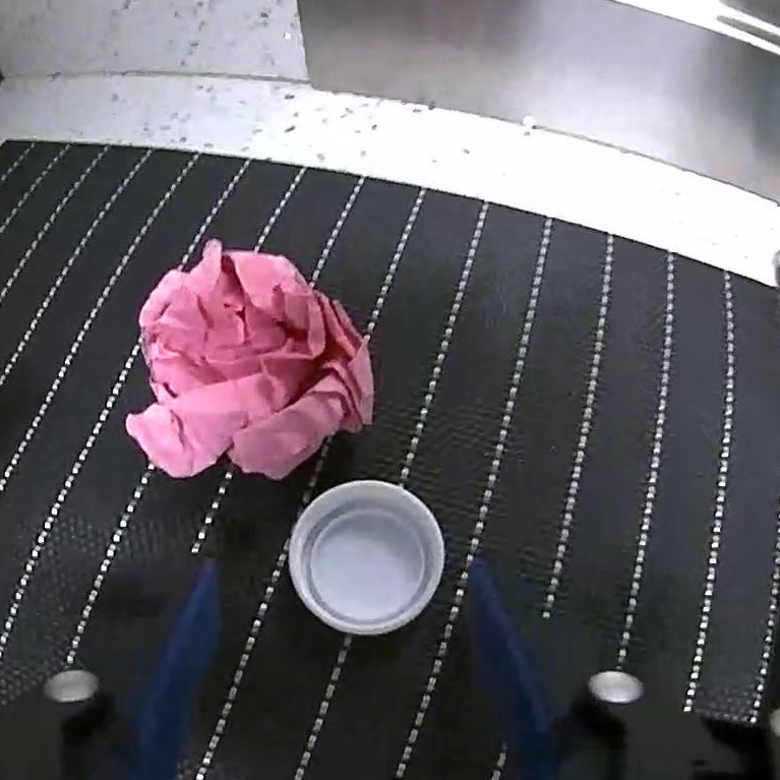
Query: Which one is closer to the lens, the striped mat at (x=593, y=386) or the white bottle cap at (x=366, y=572), in this image? Answer in JSON.
Result: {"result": "white bottle cap"}
Query: Measure the width of the white bottle cap at (x=366, y=572) from the image. In inches, please. Answer in JSON.
Result: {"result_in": 1.3}
Query: distance from camera to the crumpled pink paper at (x=252, y=363)? In inches, please. Answer in JSON.
Result: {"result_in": 5.2}
